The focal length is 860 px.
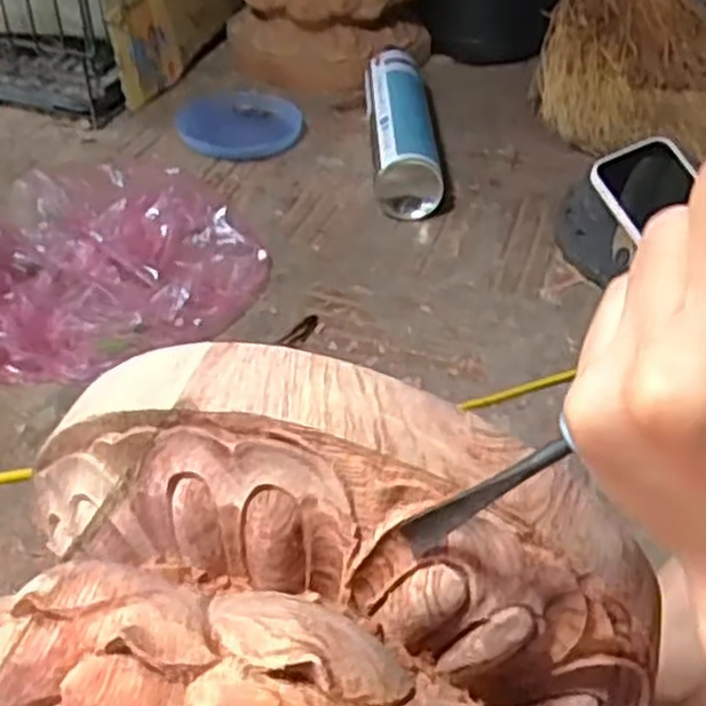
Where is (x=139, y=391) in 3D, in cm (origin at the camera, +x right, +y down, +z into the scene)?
(-7.2, 1.3, 28.8)

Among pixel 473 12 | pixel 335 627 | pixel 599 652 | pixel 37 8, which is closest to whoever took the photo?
pixel 335 627

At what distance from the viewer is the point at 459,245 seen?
777mm

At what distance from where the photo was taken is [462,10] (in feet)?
3.34

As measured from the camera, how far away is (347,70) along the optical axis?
3.217 ft

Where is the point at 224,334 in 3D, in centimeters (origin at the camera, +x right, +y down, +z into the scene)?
(-10.0, -1.4, 66.9)

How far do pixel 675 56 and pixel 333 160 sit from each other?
0.37 meters

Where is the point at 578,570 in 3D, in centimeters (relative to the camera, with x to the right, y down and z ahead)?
(7.0, 6.8, 26.8)

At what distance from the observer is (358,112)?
969 millimetres

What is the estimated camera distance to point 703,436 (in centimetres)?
15.8

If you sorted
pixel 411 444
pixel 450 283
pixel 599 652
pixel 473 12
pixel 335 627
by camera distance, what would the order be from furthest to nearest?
pixel 473 12, pixel 450 283, pixel 599 652, pixel 411 444, pixel 335 627

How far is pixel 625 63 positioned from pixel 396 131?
26.5 cm

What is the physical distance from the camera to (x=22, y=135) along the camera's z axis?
35.06 inches

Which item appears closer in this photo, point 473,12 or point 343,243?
point 343,243

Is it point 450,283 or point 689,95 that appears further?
point 689,95

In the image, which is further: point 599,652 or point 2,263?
point 2,263

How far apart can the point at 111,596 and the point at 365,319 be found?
1.537ft

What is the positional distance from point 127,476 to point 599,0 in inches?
32.30

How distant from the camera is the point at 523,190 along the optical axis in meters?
0.86

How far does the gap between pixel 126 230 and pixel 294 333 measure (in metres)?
0.17

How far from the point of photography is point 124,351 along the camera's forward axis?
64.6 centimetres

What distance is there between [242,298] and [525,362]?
0.770ft

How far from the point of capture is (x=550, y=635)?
0.28 meters
